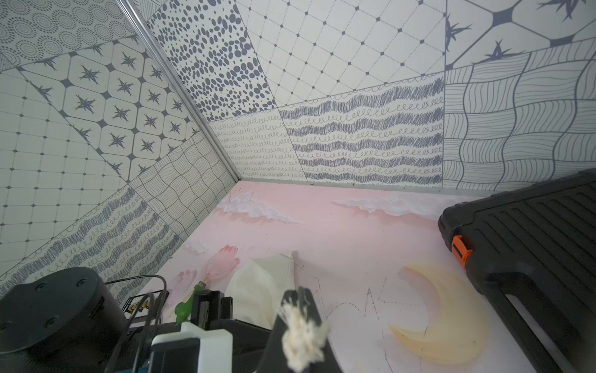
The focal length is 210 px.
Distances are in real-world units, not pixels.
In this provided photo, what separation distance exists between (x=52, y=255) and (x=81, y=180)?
0.19m

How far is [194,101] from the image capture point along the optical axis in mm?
814

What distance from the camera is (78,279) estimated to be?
0.17m

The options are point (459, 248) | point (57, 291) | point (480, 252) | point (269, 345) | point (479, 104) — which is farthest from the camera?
point (479, 104)

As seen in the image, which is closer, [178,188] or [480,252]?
[480,252]

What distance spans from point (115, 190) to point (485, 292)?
921 mm

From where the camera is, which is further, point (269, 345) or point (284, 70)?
point (284, 70)

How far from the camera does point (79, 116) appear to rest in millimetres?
580

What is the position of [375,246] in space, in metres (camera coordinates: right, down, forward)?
(0.182, 0.137, 0.474)

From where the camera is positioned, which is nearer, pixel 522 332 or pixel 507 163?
pixel 522 332

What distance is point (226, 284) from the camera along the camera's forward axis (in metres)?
0.56

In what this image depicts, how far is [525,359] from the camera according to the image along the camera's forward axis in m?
0.28

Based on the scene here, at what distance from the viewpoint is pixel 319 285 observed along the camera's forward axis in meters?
0.46

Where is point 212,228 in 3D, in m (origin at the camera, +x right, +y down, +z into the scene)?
(-0.304, 0.161, 0.767)

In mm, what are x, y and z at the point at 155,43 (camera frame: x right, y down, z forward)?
(-475, -438, 706)

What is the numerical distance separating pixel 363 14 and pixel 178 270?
2.624ft

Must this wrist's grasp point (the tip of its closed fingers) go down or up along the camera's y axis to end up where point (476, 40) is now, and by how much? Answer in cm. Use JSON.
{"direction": "up", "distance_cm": 27.0}

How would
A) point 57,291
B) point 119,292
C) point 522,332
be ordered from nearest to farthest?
1. point 57,291
2. point 522,332
3. point 119,292

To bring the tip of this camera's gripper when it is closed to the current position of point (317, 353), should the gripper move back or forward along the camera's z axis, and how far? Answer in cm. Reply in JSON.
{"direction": "back", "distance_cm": 3.3}

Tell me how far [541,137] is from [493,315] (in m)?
0.31

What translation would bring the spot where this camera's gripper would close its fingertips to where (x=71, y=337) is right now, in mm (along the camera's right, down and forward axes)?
(-154, 49, 47)

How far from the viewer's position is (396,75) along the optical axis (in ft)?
1.42

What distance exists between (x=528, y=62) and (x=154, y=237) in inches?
40.81

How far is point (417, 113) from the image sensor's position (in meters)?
0.46

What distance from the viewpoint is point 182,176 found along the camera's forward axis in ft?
2.69

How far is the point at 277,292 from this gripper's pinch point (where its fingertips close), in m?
0.41

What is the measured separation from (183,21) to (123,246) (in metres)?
0.67
